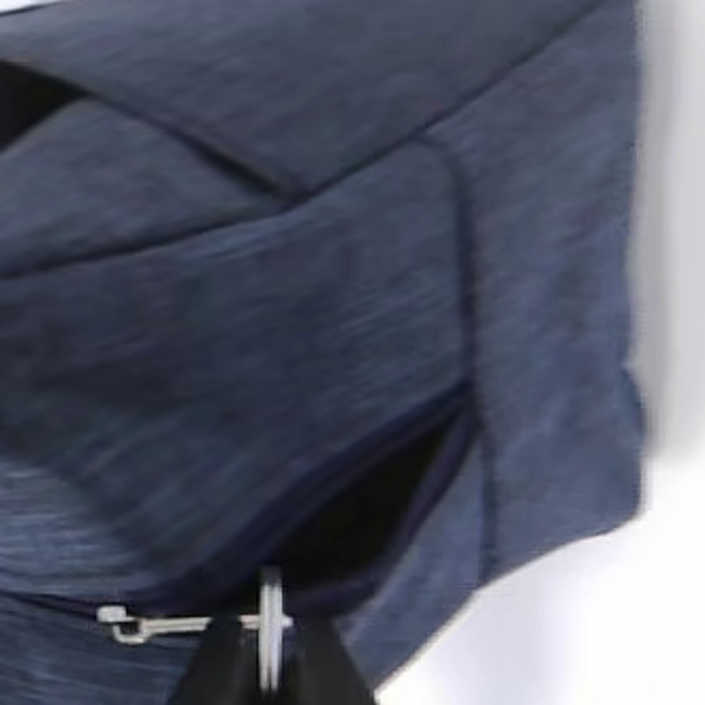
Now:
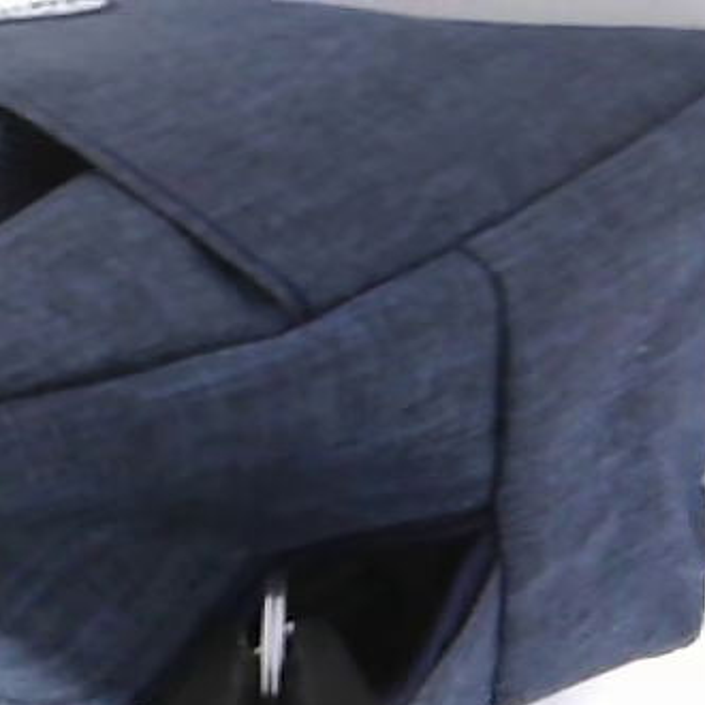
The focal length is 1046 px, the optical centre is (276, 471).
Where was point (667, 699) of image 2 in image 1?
[621, 582]
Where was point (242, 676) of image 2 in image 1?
on the gripper
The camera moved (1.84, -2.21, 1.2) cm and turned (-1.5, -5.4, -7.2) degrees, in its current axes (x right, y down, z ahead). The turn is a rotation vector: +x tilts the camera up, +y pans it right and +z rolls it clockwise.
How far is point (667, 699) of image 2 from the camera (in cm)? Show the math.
In image 1: (621, 582)
Lens distortion: small
With the camera's turn undone = (621, 582) rotated by (1.5, 5.4, 7.2) degrees = (717, 608)
Shift in y = 608 - 699 = -91 px
Pixels from centre = 608 - 471 = 137 px
Depth = (focal length × move down - pixels from centre × move ahead) / shift = (1046 × (-2.21) - 137 × 1.2) / (-91) = (-2311.66 - 164.4) / (-91) = -2476.06 / (-91) = 27.2 cm
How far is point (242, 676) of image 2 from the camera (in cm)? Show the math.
In image 1: it moves with the camera, so can't triangulate
Depth ≈ 10.1 cm
